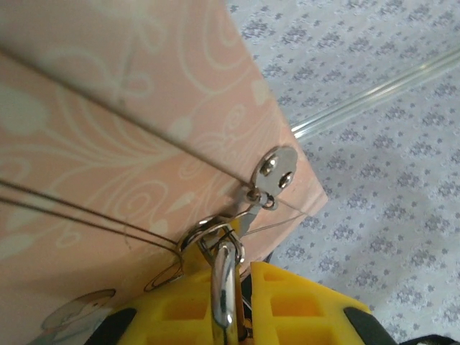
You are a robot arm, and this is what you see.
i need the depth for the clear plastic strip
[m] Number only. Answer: 0.79
